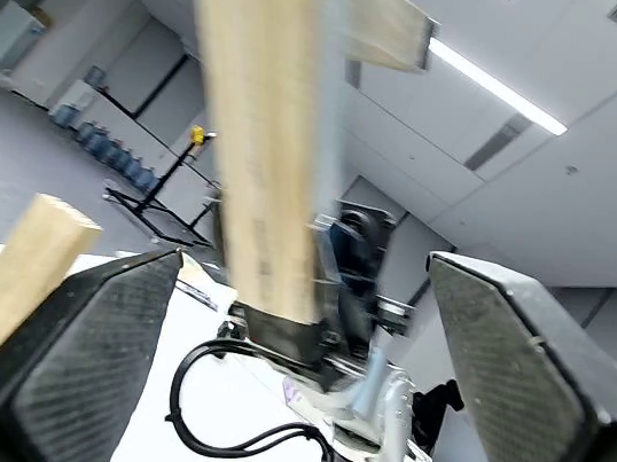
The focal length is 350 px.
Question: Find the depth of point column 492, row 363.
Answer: 0.065 m.

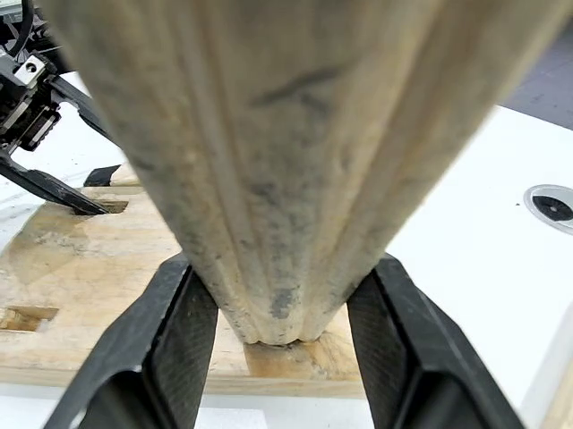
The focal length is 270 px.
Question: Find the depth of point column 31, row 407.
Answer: 0.123 m.

